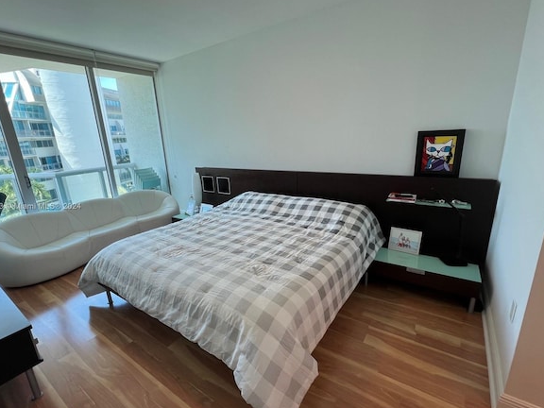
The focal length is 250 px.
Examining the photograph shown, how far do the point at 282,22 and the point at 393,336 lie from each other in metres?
3.09

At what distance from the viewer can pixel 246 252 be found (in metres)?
1.91

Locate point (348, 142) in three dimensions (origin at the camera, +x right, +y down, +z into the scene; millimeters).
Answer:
(767, -629, 2635)

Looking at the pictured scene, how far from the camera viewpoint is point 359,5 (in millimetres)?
2332

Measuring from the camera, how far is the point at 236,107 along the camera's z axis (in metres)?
3.32

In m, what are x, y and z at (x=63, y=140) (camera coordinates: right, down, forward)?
(-2.89, -0.88, 3.43)

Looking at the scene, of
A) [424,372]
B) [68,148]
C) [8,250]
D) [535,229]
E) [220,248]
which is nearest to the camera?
[535,229]

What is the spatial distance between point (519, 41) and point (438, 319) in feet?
6.79

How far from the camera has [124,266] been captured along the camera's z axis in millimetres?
1825

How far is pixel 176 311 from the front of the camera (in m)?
1.50

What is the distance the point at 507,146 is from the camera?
76.6 inches

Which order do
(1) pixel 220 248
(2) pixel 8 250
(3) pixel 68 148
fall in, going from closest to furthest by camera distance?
(1) pixel 220 248, (2) pixel 8 250, (3) pixel 68 148

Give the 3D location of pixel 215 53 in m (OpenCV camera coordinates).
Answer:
(-0.74, -1.96, 3.31)

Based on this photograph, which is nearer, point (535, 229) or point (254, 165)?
point (535, 229)

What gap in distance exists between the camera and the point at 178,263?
175 centimetres

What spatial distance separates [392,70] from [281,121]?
3.91 ft

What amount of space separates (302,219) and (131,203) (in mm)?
2798

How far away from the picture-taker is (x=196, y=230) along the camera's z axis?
2.41 metres

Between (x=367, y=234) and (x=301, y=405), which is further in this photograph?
(x=367, y=234)

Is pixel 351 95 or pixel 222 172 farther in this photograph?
pixel 222 172

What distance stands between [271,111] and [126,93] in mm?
2788

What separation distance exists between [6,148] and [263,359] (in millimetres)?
3770

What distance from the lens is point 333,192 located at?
2742 mm
